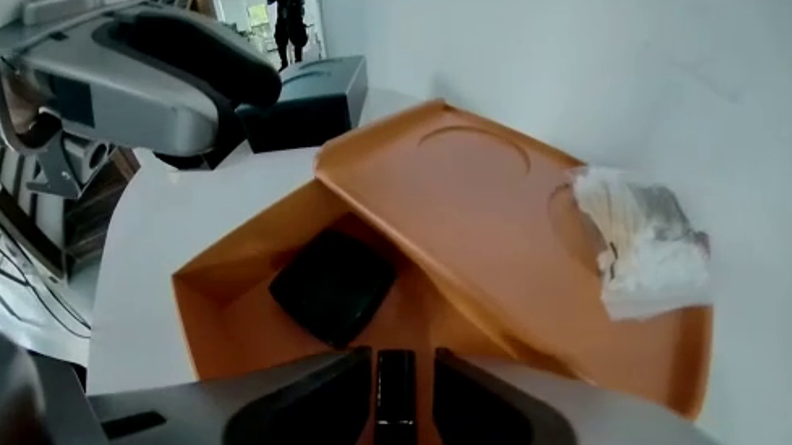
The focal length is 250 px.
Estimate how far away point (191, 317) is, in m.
0.11
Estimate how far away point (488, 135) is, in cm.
18.3
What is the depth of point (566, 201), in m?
0.13
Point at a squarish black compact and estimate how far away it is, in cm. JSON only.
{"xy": [336, 283], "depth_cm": 15.1}
